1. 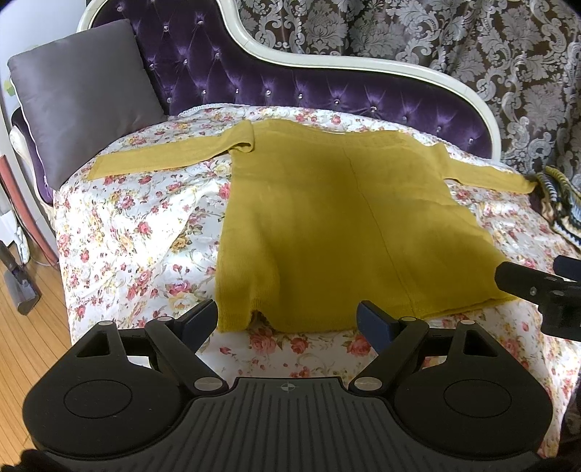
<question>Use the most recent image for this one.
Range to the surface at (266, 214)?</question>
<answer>33.6cm</answer>
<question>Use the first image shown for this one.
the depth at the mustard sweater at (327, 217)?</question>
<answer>34.0cm</answer>
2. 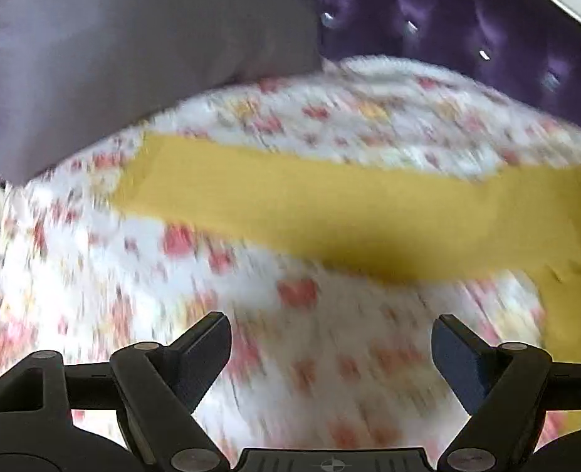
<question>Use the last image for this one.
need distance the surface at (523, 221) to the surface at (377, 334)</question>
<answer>15.6cm</answer>
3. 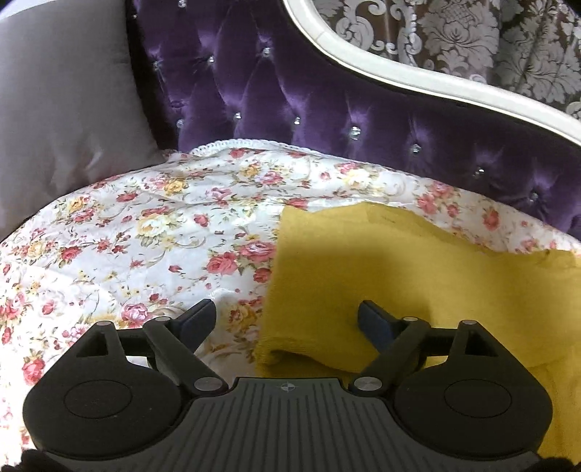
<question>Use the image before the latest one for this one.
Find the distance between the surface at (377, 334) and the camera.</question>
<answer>25.6cm</answer>
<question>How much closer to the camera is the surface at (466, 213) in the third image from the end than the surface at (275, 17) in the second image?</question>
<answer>6.3cm</answer>
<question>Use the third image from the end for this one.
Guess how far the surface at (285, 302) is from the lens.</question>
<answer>24.4cm</answer>
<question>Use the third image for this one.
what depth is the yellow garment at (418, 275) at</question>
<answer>16.7cm</answer>
